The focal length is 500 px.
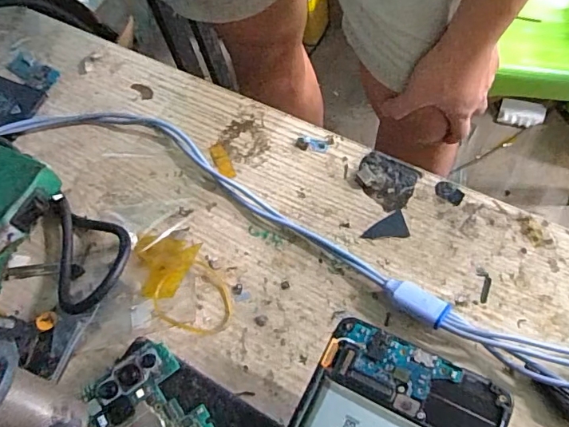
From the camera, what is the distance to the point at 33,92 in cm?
34.3

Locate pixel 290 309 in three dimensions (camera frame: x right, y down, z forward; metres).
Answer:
(0.004, 0.050, 0.255)

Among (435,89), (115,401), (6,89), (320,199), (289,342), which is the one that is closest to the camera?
(115,401)

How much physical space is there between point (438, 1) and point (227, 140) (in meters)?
0.30

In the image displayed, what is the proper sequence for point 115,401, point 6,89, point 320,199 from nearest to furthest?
point 115,401 < point 320,199 < point 6,89

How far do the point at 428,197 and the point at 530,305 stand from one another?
0.253ft

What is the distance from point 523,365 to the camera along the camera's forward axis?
8.66 inches

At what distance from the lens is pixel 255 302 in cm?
25.9

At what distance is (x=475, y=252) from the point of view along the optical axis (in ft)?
0.83

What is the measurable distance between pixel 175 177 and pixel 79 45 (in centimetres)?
13.7

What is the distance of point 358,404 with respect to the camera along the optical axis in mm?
185

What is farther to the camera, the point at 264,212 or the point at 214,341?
the point at 264,212

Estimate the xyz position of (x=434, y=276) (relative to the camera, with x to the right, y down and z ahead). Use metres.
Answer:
(0.078, 0.033, 0.251)

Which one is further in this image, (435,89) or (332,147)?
(435,89)

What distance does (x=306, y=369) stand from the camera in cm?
23.9

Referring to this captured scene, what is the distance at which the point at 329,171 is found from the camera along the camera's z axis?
0.947 ft

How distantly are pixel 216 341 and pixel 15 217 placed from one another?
0.13m

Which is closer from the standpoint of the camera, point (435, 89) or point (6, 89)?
point (6, 89)

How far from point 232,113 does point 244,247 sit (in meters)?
0.09

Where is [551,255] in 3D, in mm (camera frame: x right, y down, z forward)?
(139, 22, 246)

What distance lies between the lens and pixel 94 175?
1.018 ft

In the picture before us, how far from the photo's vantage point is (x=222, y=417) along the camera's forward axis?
0.698 ft

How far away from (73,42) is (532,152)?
41.10 inches
